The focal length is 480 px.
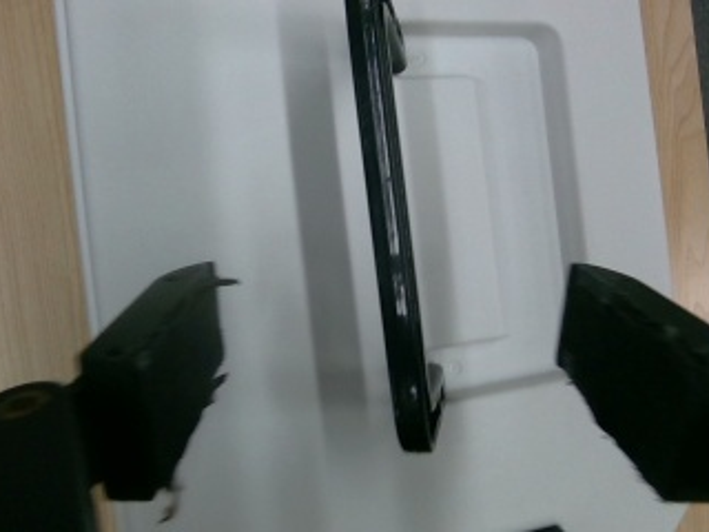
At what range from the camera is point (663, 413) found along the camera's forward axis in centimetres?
7.0

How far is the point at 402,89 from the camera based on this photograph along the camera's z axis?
0.442ft

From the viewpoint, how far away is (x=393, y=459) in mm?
118

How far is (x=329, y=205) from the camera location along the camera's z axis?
0.124m

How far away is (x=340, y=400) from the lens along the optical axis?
11.4 centimetres

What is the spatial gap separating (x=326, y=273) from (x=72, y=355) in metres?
0.197

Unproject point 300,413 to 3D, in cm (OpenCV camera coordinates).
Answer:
(-1.2, 3.4, 11.0)

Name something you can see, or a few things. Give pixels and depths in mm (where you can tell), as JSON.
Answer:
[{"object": "lid", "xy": [216, 167], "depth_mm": 112}, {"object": "handle", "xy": [391, 222]}]

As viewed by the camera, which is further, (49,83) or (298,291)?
(49,83)

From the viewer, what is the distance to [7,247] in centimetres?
24.1

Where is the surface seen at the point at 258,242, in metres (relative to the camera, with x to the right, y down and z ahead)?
(-0.022, -0.005, 0.109)

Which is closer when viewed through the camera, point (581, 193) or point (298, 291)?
point (298, 291)

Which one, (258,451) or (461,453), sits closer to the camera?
(258,451)

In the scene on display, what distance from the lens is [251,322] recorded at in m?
0.107

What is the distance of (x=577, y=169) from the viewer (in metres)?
0.148

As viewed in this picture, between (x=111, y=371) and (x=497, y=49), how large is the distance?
0.137 meters

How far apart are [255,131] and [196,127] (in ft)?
0.051
